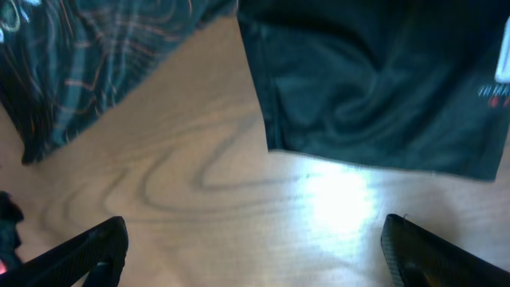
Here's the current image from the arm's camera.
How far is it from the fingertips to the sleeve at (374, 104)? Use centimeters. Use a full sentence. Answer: From the end effector fingertips to the sleeve at (374, 104) it is 13.9 centimeters.
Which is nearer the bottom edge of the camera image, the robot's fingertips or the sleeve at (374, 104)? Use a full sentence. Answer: The robot's fingertips are nearer the bottom of the camera image than the sleeve at (374, 104).
